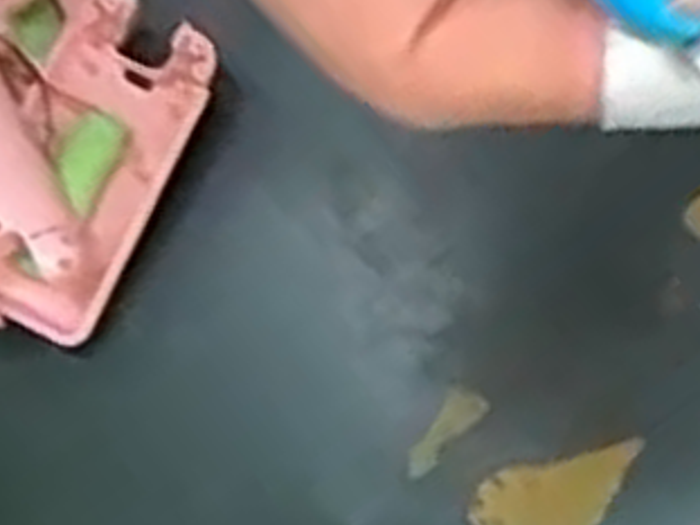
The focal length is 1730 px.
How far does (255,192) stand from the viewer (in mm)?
510

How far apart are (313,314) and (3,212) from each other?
9.3cm

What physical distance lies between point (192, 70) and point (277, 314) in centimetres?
7.5

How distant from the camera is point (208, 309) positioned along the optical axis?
19.95 inches

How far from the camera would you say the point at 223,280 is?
1.668ft

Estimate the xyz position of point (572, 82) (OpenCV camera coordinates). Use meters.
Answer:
(0.025, -0.020, 0.189)

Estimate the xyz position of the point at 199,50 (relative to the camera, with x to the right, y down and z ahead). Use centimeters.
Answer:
(-4.2, -6.0, 48.8)

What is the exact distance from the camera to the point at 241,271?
0.509 m

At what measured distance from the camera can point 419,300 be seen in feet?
1.659

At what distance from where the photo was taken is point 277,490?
1.637 feet

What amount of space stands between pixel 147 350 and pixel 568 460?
0.124 m

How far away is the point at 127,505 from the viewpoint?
49.9cm

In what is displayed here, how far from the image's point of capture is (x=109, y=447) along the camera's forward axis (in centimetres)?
50.1

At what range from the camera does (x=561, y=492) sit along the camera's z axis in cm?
49.3

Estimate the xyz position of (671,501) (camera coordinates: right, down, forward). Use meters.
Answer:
(0.092, 0.068, 0.491)
